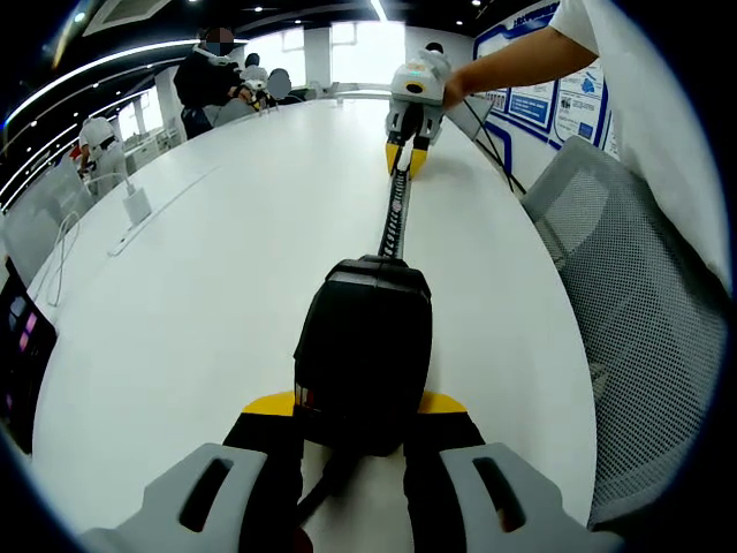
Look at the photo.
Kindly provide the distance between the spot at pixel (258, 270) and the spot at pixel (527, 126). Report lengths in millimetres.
approximately 2892 mm

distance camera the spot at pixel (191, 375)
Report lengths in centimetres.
approximately 12.9 cm

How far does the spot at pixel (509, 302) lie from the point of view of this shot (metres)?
approximately 0.180 m

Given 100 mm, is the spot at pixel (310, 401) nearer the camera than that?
yes

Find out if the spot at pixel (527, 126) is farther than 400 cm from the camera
no

